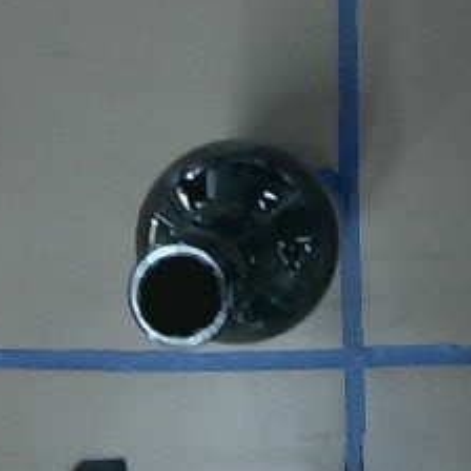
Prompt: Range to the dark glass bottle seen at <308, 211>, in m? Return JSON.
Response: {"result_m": 0.337}

